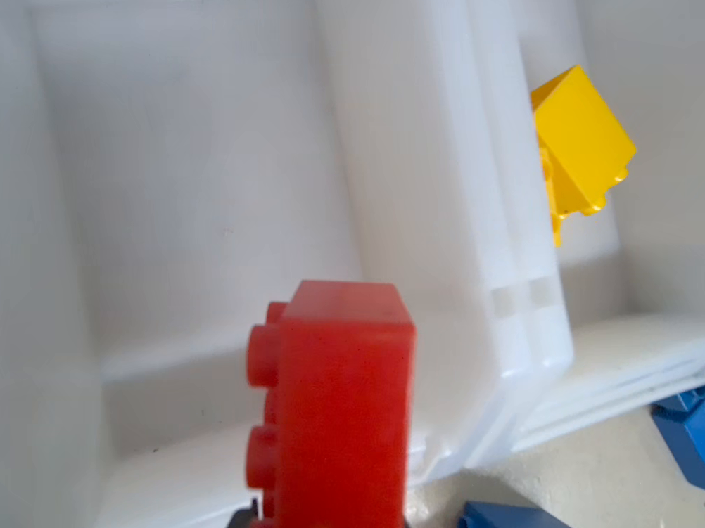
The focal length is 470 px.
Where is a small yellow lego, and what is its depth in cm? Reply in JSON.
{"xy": [589, 150], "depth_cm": 16.8}
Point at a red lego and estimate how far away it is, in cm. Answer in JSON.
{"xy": [331, 351], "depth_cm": 6.6}
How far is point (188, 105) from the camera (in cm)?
16.9
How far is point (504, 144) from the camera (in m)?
0.11
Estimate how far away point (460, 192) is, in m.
0.11
